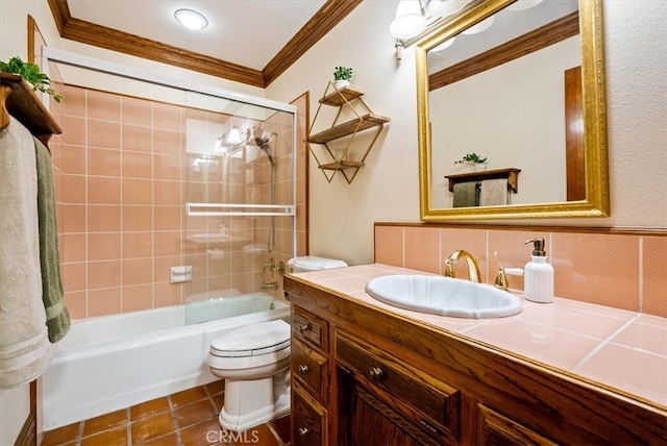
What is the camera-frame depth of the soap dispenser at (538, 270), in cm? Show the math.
Opposite edges: (538, 237), (538, 302)
Real span parallel to the image plane ≈ 19.0 cm
Span in the image = 302 - 237 = 65 px
Focal length ≈ 300 px
Depth = focal length × real span / span in the image = 300 × 19.0 / 65 = 87.7 cm
